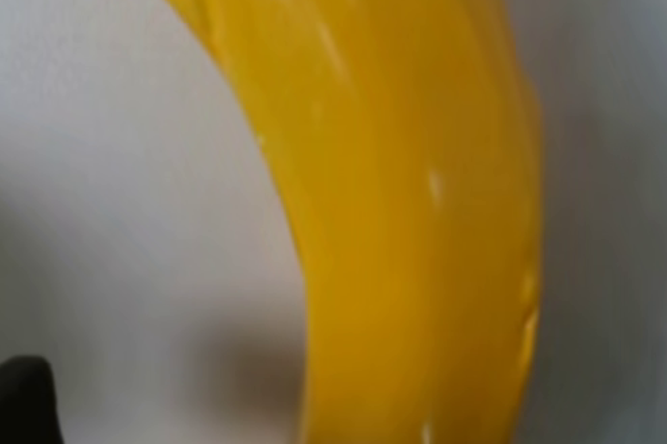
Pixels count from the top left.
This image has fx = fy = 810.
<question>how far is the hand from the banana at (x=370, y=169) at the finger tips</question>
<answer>~4.3 centimetres</answer>
